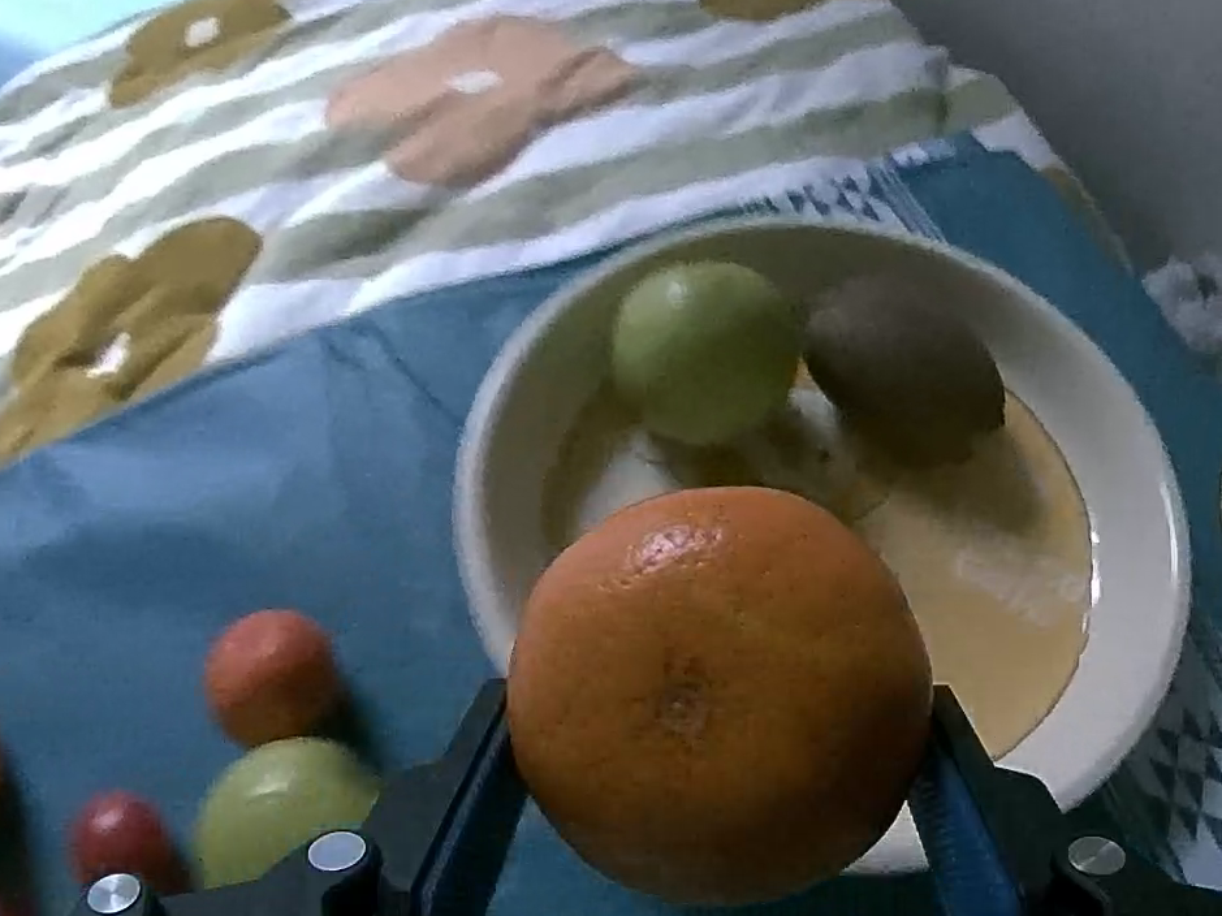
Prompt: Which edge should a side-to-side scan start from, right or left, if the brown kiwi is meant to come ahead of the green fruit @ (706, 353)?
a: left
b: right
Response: b

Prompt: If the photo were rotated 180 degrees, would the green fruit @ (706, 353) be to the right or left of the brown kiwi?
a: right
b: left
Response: a

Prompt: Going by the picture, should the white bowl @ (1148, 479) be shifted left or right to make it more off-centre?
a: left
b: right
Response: b

